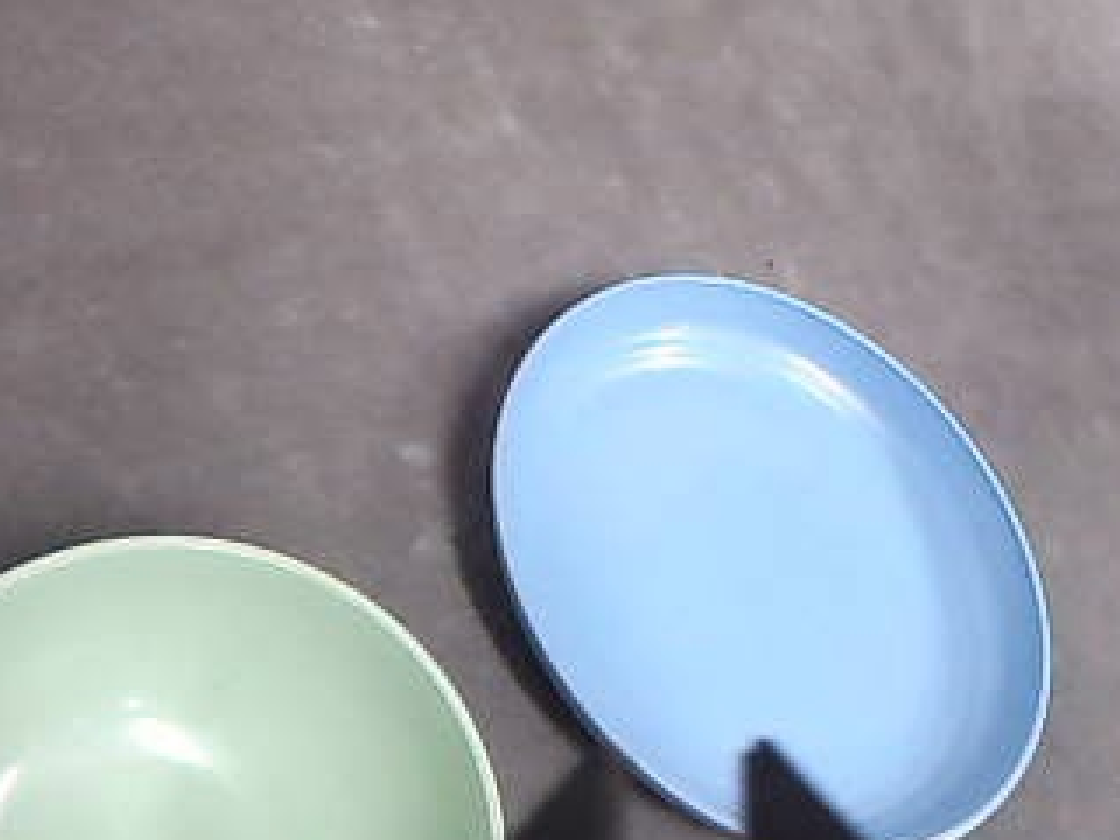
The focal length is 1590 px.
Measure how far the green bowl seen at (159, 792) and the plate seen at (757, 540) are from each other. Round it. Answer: about 21cm
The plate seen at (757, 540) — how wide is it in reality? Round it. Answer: about 20cm
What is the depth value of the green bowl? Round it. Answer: about 39cm
